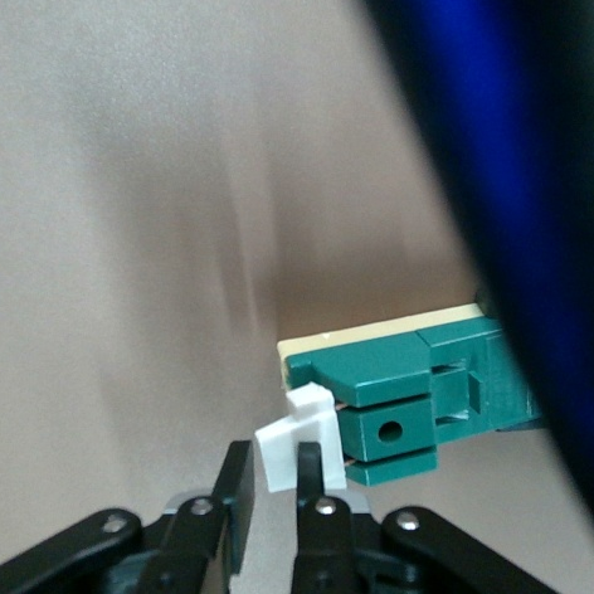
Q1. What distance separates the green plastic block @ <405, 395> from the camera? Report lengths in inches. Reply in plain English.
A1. In camera coordinates, the green plastic block @ <405, 395> has a depth of 6.4 in.

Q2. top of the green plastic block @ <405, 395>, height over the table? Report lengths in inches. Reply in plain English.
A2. Measured up from the table, the highest point of the green plastic block @ <405, 395> is at 1.7 in.

